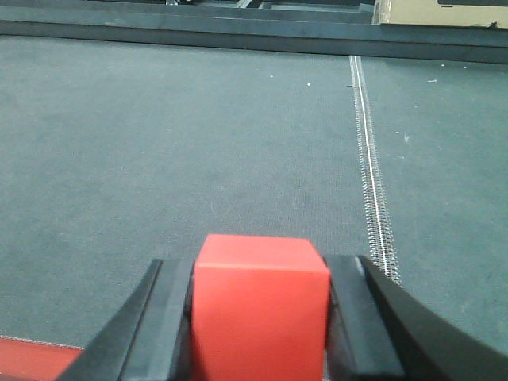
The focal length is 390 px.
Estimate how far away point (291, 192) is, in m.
0.55
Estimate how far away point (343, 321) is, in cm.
8.4
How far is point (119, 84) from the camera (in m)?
0.85
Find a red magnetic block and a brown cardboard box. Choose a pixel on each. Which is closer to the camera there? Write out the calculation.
Red magnetic block: pixel (259, 299), depth ~ 9.3 cm
Brown cardboard box: pixel (413, 12), depth ~ 90.4 cm
Comparison: 9.3 < 90.4
Answer: red magnetic block
